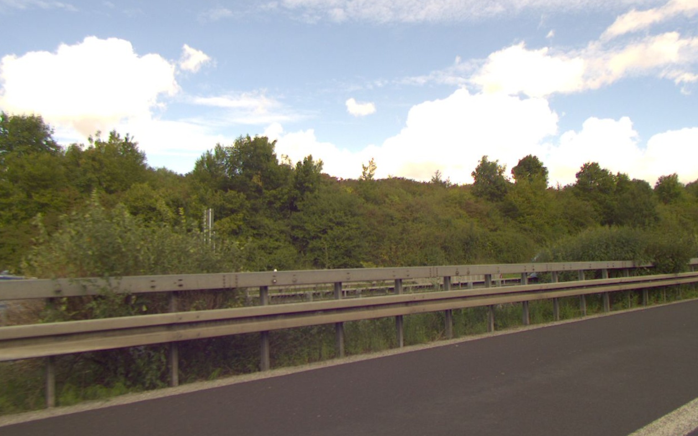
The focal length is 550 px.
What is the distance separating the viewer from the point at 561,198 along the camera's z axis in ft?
254

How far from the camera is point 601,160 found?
257ft

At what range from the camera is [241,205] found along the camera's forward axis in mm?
43277

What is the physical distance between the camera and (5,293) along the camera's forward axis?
5064 mm

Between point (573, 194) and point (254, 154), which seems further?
point (573, 194)

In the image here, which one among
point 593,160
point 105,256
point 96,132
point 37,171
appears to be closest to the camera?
point 105,256

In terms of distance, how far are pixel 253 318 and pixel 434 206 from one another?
53.4m

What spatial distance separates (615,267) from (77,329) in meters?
14.6

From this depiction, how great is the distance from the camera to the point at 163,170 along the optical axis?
193 feet

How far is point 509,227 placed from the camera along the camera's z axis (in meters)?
61.1

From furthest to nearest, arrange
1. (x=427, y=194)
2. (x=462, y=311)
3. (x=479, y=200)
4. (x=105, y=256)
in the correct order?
1. (x=479, y=200)
2. (x=427, y=194)
3. (x=462, y=311)
4. (x=105, y=256)

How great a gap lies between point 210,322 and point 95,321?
133 cm

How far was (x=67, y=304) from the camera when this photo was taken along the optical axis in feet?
18.6

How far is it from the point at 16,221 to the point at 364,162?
32.4 meters

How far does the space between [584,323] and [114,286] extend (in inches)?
334

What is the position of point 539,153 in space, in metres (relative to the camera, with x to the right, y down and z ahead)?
(24.31, -7.88, 72.17)

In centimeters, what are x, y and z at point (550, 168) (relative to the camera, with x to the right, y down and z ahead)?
(2561, -604, 7174)

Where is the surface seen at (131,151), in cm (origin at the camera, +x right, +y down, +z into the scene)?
(-1782, -524, 4436)

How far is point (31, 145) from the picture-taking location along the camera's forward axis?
41.6 metres

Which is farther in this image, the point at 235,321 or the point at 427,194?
the point at 427,194

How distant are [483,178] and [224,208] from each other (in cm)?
3609

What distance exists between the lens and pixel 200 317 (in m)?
6.16

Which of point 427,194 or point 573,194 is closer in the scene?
point 427,194
